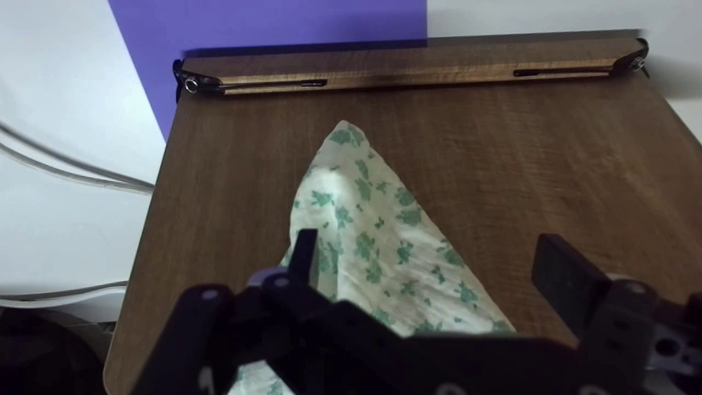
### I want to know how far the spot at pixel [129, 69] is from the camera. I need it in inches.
13.9 inches

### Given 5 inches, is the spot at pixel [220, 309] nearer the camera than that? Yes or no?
Yes

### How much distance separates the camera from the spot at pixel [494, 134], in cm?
30.5 centimetres

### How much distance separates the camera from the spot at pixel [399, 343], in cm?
8.4 centimetres

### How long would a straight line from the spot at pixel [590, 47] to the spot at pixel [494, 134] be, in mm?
126 millimetres

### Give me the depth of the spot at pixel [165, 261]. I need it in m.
0.239 metres

